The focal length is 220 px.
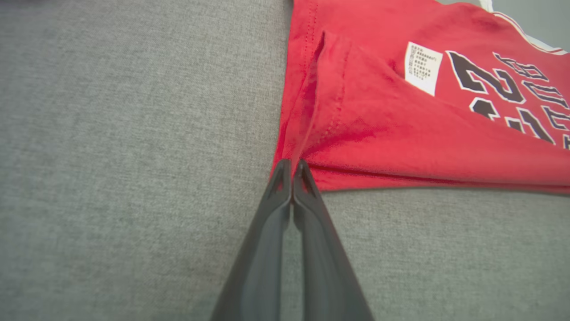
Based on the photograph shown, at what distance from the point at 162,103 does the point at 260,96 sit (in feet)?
0.165

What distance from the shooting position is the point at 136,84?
110 millimetres

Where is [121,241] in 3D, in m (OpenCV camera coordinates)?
(-0.064, 0.035, 0.084)

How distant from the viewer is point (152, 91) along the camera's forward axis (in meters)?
0.110

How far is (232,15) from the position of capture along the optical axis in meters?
0.148

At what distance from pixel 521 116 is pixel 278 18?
21.0 cm

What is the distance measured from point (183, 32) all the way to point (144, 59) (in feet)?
0.102

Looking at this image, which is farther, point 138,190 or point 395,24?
point 395,24

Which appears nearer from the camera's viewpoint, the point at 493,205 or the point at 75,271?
the point at 75,271

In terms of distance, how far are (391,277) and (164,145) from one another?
0.124m

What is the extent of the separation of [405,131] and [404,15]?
0.456 ft

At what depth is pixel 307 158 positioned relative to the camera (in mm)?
109

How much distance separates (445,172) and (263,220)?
4.36 inches

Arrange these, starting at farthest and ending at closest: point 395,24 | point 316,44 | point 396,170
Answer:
1. point 395,24
2. point 316,44
3. point 396,170

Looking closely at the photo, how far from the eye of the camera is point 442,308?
0.102m

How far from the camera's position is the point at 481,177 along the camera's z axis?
126mm

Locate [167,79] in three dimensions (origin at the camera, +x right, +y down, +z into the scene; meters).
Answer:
(-0.062, -0.039, 0.114)

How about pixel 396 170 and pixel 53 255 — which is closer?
pixel 53 255

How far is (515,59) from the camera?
20.9cm

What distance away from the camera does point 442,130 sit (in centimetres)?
12.6

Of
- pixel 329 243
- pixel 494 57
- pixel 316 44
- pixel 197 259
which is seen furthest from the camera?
pixel 494 57

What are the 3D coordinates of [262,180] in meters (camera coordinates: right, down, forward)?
(-0.010, 0.013, 0.104)

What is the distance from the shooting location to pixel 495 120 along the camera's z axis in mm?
156
